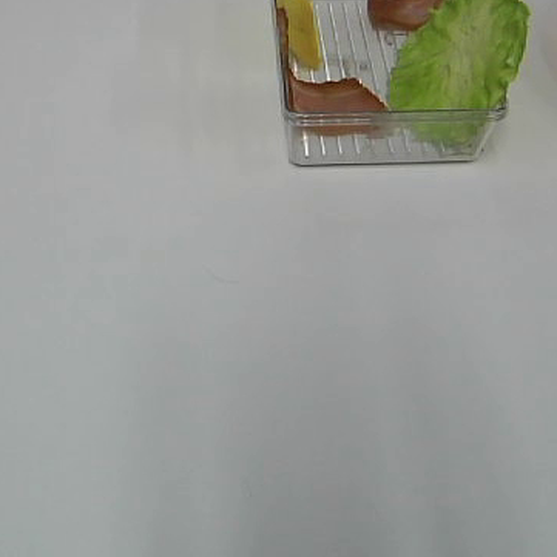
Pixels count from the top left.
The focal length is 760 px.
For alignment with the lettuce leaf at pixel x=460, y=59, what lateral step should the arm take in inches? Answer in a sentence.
Measured sideways from the fingers, the position of the lettuce leaf at pixel x=460, y=59 is 5.3 inches right.
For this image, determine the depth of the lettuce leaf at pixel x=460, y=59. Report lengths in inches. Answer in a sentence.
The lettuce leaf at pixel x=460, y=59 has a depth from the camera of 19.5 inches.
